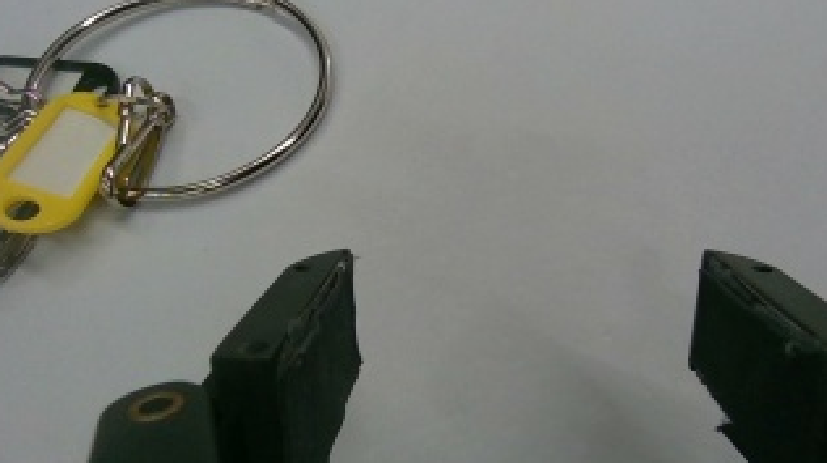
Looking at the yellow tag, how wide is it? (in mm) Just the number.
25

Depth estimate for the yellow tag, please. (in mm) Just the number.
139

